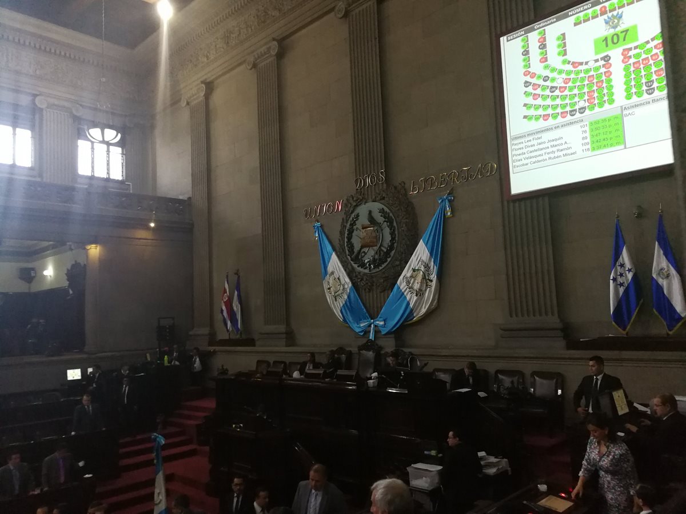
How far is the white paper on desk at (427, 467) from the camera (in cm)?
518.0
